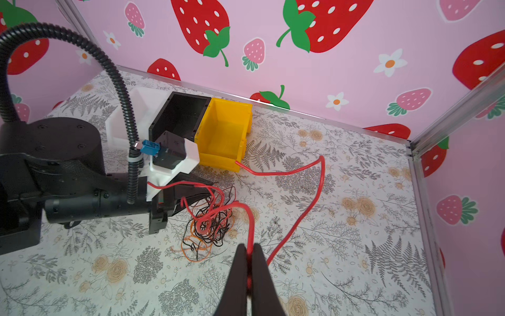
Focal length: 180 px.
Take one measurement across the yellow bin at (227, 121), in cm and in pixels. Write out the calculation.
Real span ~ 18.5 cm
Opposite edges: (215, 167), (229, 101)
Span in pixels = sqrt((229 - 215)**2 + (167 - 101)**2) = 67 px
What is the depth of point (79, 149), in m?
0.173
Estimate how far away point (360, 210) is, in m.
0.424
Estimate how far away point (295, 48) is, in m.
0.476
